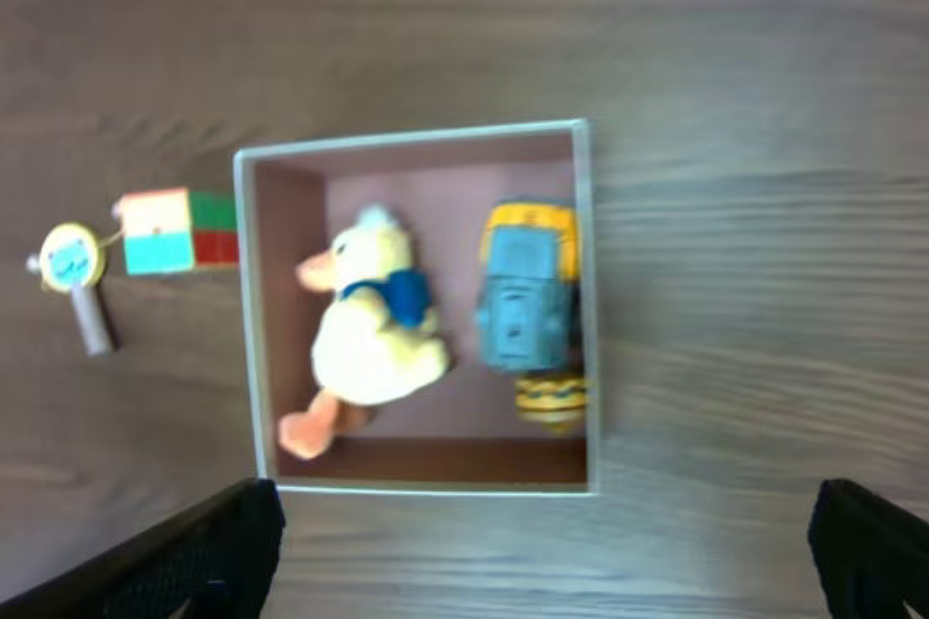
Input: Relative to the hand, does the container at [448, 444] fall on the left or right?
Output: Left, no doubt.
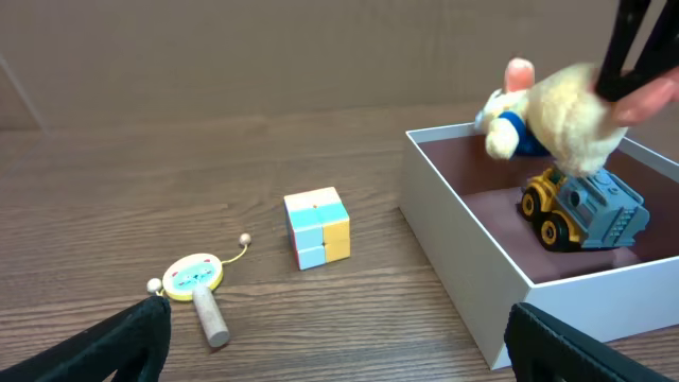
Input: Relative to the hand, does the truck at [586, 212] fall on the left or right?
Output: Right, no doubt.
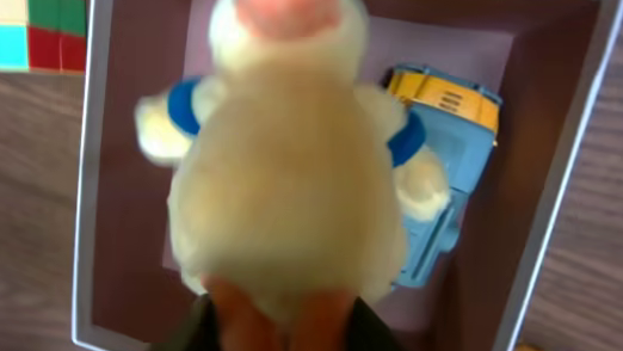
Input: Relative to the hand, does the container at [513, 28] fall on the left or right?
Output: Right, no doubt.
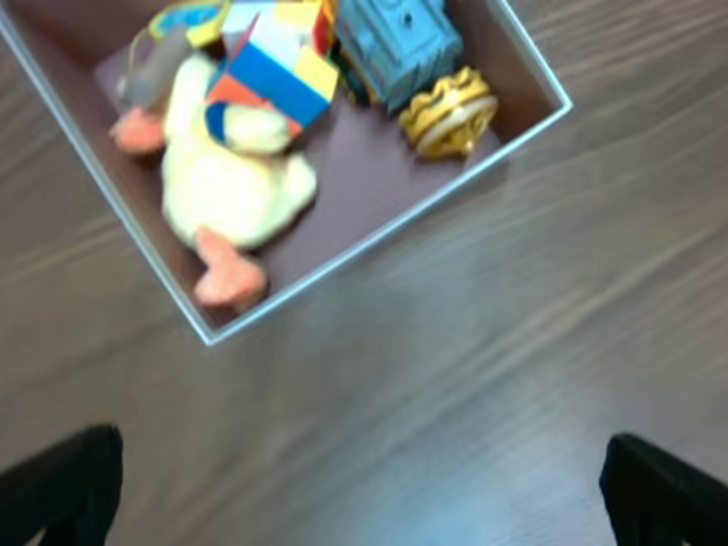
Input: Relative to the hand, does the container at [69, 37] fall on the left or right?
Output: Left, no doubt.
